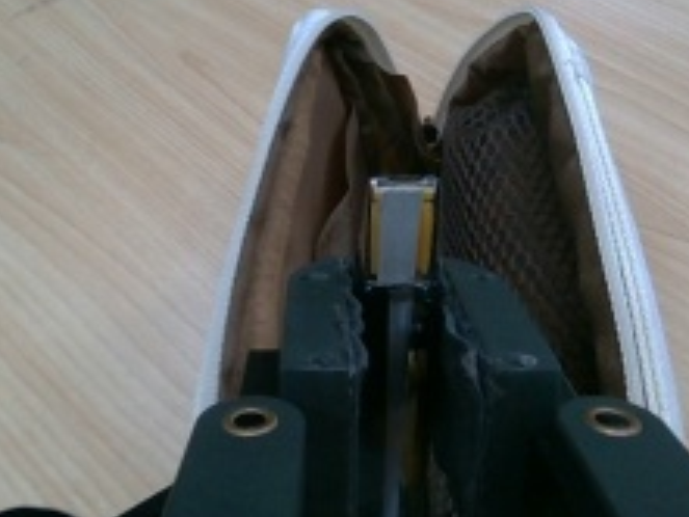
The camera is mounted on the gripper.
**Is the surface at [606, 390] or is the surface at [154, 387] the farther one from the camera?**
surface at [154, 387]

**nearer the camera? the surface at [475, 154] or the surface at [194, 79]**
surface at [475, 154]

**How far would I have to move to get from the surface at [403, 269] to the surface at [606, 390] in a straight line, in millimeters? Just the number.**
45

**depth of the surface at [403, 269]
I need it in millimeters. Just the number.**
95

**Has the surface at [512, 359] got more than 49 mm of space between it and the camera? Reply YES or NO.**
YES

